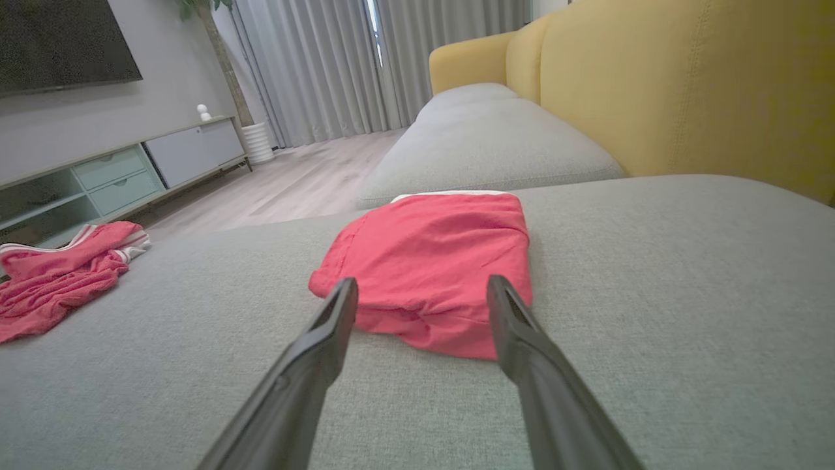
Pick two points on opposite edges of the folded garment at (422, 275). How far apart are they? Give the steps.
Real span: about 16.6 cm
Endpoints: (311, 275), (530, 275)
Span in the image = 530 - 311 = 219 px
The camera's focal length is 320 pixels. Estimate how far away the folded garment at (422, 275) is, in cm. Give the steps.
Distance = focal length * real span / span in the image = 320 * 16.6 / 219 = 24.3 cm
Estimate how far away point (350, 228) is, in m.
0.31
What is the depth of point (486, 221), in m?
0.27
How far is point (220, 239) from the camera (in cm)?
47.5
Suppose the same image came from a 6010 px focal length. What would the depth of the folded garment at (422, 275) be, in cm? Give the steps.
Distance = focal length * real span / span in the image = 6010 * 16.6 / 219 = 455.6 cm
